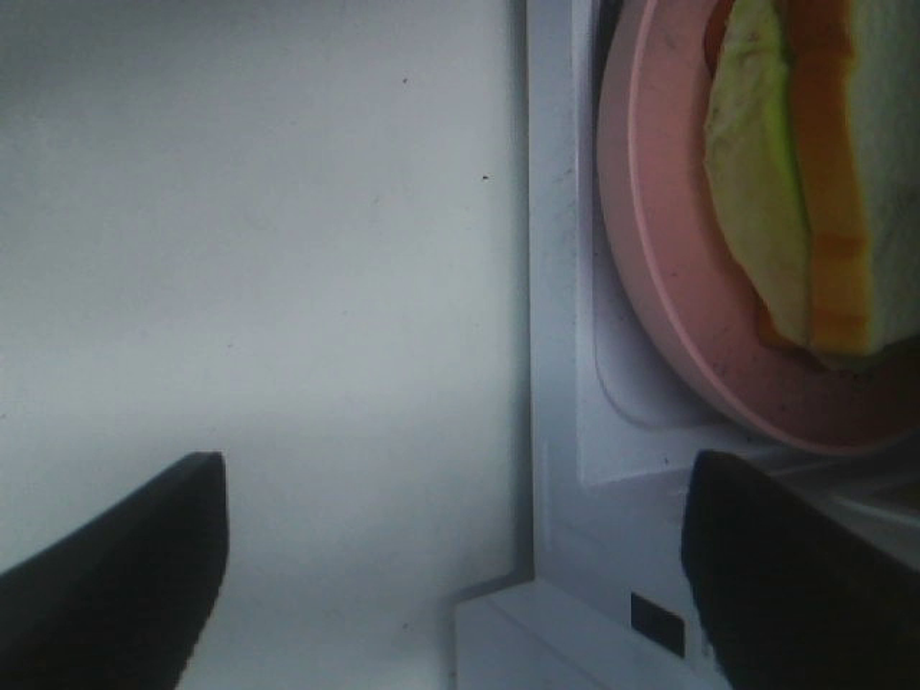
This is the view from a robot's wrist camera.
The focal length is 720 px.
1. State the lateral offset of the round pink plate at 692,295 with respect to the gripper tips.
Probably 3.4 inches right.
